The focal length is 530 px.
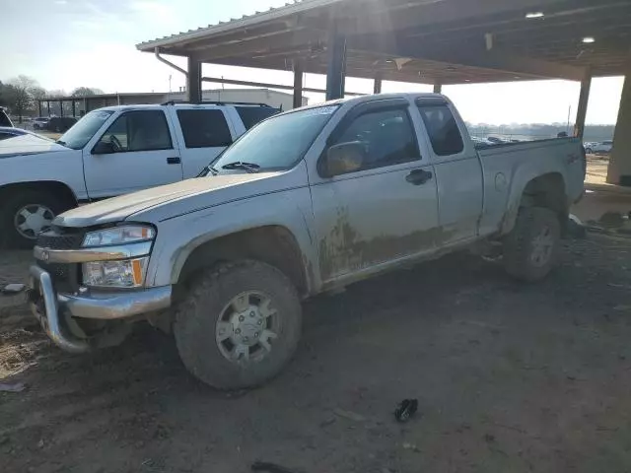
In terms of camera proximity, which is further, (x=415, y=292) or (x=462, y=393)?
(x=415, y=292)

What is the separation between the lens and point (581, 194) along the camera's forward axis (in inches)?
244

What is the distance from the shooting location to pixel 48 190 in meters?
7.05

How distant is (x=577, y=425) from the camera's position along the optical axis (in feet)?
9.93

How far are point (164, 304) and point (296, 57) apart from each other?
13198mm

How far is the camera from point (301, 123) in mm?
4305

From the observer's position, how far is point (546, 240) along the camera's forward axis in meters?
5.64

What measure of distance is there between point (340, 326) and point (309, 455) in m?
1.82

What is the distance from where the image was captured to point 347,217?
386cm

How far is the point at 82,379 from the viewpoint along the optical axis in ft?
11.9

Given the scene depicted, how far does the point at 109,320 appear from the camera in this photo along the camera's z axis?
3.37 m

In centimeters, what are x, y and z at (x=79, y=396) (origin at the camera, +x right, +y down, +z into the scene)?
(-153, 104, 342)

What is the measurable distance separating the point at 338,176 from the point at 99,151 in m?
4.50

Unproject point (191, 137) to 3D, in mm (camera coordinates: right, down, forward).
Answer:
(-1819, -1457, 7766)

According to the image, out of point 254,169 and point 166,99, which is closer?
point 254,169

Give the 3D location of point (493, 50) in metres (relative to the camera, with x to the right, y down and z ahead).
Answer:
(4.48, -4.68, 13.30)

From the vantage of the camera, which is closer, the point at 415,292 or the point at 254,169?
the point at 254,169

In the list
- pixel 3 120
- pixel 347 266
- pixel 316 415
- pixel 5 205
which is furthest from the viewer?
pixel 3 120

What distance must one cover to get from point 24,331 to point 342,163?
9.97ft

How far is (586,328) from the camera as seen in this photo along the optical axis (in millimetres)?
4496

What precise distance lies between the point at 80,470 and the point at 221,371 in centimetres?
92

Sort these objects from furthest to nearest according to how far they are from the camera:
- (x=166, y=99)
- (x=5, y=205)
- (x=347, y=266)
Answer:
(x=166, y=99)
(x=5, y=205)
(x=347, y=266)

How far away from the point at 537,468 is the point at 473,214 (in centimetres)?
260
